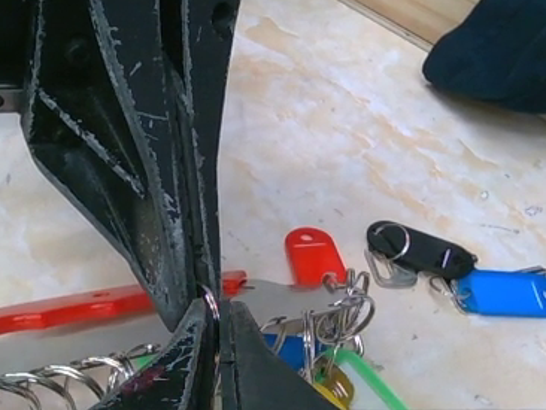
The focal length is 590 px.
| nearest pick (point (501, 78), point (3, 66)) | Point (3, 66) |
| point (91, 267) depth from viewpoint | 24.1 centimetres |
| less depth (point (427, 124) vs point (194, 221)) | Point (194, 221) |
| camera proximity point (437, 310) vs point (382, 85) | Point (437, 310) |
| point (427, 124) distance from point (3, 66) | 23.3 centimetres |
